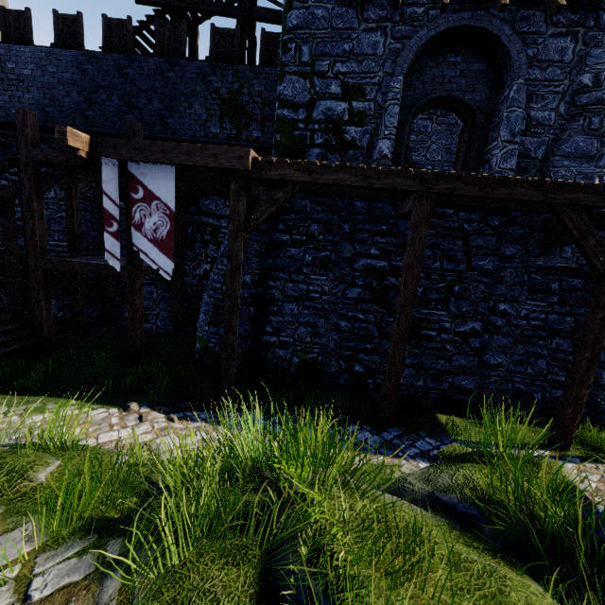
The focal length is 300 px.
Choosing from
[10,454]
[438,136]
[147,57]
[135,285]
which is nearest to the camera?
[10,454]

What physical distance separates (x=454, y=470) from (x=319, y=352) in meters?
5.70

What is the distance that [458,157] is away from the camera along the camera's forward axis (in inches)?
383

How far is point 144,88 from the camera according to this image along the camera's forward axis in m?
10.9

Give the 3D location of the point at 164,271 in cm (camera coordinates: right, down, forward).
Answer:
(-347, -77, 759)

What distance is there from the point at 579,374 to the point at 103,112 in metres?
16.4

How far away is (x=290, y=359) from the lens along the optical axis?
29.9ft

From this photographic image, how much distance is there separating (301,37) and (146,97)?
6.11 m

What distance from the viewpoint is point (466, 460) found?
3.86 metres

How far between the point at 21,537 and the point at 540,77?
12575mm

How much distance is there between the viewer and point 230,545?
1918 millimetres

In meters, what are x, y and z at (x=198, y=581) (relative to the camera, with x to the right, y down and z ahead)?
(-0.60, 1.61, 1.75)

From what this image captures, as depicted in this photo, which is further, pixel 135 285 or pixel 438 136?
pixel 438 136

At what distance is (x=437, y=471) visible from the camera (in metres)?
3.61

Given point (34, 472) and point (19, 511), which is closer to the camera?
point (19, 511)

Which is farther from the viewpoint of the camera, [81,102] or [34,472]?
[81,102]

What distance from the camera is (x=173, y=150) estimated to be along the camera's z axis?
6.52 metres

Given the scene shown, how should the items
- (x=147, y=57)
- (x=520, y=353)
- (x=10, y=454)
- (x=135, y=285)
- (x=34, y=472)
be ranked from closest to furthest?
(x=34, y=472) < (x=10, y=454) < (x=520, y=353) < (x=135, y=285) < (x=147, y=57)

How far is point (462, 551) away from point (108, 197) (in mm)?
8564

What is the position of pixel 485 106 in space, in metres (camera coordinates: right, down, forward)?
(5.39, -5.78, 8.91)

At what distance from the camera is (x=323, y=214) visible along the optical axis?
8.91 meters

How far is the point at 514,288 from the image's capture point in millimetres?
8398

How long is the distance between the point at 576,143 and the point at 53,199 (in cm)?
1785
